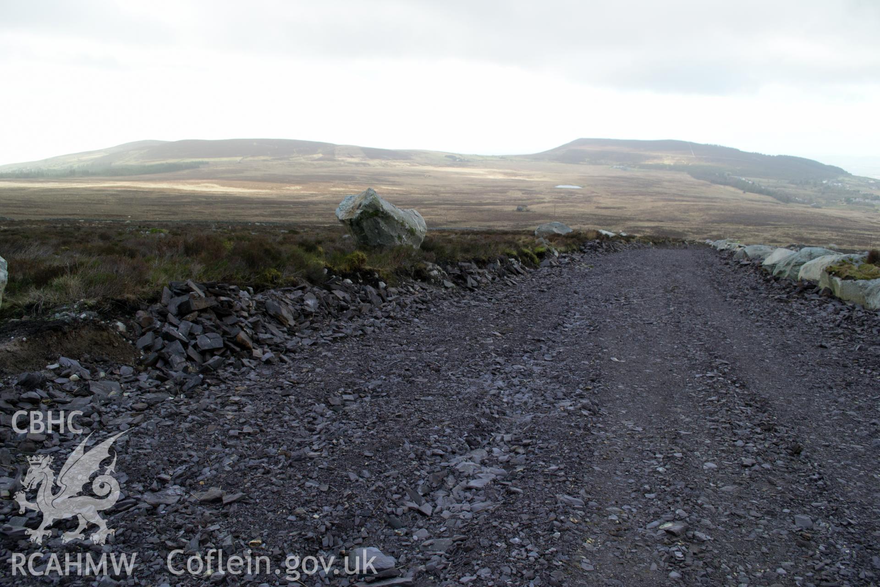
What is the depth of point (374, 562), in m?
3.498
